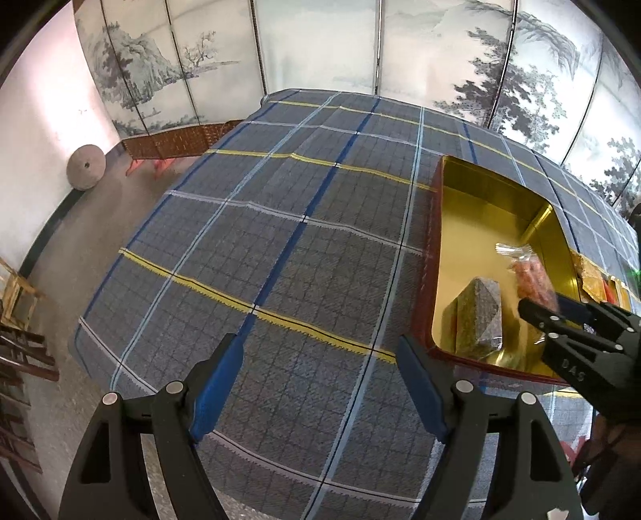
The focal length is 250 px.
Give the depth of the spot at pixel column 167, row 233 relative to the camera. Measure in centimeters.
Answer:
25.4 centimeters
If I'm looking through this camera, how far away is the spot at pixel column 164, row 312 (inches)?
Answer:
7.9 inches
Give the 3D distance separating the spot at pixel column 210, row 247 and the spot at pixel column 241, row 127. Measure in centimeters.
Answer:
29.0 centimeters
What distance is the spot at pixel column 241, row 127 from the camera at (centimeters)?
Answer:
39.1 centimeters
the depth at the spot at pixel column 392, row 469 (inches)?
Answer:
5.1 inches
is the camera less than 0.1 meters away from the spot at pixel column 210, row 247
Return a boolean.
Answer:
false
